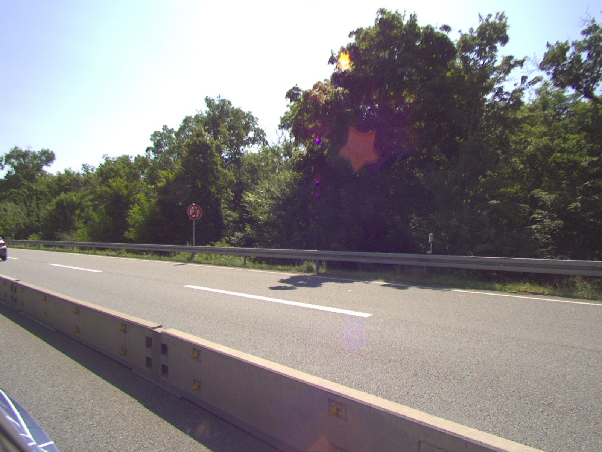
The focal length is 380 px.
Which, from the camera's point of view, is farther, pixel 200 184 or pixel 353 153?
pixel 200 184

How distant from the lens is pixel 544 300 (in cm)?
751

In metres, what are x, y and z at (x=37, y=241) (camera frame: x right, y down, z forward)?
(-28.05, 1.62, 40.98)

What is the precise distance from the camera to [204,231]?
29.5m

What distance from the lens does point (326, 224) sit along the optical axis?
17337mm

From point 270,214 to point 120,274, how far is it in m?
7.48

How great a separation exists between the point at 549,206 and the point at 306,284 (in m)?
17.7

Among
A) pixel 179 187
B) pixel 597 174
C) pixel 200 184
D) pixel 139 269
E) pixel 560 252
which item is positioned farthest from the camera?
pixel 200 184

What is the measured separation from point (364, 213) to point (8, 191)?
79.7 metres

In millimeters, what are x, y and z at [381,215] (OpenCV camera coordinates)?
(3440, -436, 15955)

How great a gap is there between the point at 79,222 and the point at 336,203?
122ft

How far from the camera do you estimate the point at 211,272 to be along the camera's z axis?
1375 centimetres

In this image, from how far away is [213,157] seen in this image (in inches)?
1195

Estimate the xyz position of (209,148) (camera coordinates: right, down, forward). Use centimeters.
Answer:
(-733, -603, 3022)

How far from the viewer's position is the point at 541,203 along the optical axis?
2168 centimetres

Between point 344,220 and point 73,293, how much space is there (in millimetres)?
10200

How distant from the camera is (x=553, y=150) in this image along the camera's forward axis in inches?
829

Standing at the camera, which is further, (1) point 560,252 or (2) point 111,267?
(1) point 560,252

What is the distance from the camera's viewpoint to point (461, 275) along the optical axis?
1165cm

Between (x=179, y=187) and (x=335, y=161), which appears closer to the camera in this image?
(x=335, y=161)

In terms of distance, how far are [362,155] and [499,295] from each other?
1013 centimetres

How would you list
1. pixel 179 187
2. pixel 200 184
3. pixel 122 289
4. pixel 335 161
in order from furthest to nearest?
1. pixel 200 184
2. pixel 179 187
3. pixel 335 161
4. pixel 122 289

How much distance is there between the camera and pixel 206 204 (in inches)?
1159
